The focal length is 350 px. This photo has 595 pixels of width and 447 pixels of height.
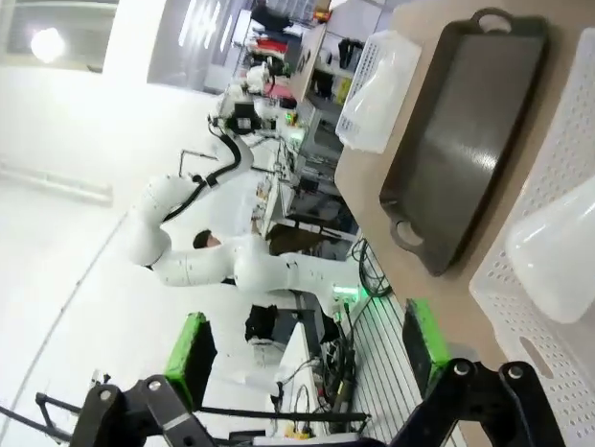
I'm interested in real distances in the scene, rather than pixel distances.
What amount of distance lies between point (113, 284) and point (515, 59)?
127.91 inches

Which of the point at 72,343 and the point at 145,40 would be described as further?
the point at 145,40

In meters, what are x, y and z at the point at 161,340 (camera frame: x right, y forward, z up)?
(-1.121, 2.592, -0.949)

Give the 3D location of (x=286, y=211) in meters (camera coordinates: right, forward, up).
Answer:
(-0.092, 3.018, 0.105)

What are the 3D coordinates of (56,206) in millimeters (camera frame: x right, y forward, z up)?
(-2756, 3290, 213)

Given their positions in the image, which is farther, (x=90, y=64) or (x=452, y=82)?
(x=90, y=64)

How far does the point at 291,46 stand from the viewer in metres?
2.869

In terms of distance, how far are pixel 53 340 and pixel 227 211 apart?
200.4 cm

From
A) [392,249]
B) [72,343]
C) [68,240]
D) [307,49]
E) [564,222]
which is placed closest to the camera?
[564,222]

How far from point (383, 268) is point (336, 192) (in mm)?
2068

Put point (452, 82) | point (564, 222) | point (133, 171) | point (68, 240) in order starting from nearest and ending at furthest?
1. point (564, 222)
2. point (452, 82)
3. point (68, 240)
4. point (133, 171)

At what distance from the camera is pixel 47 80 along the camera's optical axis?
9.643ft

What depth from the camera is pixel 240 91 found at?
854mm

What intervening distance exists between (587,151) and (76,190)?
4.376 metres

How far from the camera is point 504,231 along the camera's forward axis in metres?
0.287

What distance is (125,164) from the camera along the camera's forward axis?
3551mm

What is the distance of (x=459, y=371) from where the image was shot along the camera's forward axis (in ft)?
0.291

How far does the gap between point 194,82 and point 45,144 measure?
2181 mm

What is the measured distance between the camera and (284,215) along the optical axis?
9.345 ft

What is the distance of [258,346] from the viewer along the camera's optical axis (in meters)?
2.964

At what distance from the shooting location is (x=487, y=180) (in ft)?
1.374

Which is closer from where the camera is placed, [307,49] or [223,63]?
[307,49]

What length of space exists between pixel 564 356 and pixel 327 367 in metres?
0.923
